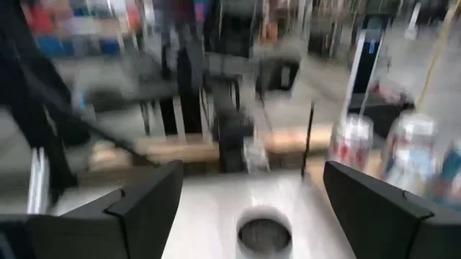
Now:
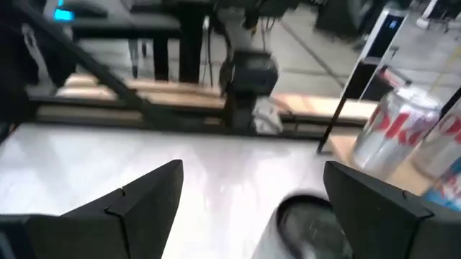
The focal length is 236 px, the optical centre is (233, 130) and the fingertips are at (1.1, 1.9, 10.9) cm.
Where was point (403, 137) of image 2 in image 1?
[351, 157]
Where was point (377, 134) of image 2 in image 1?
[333, 159]
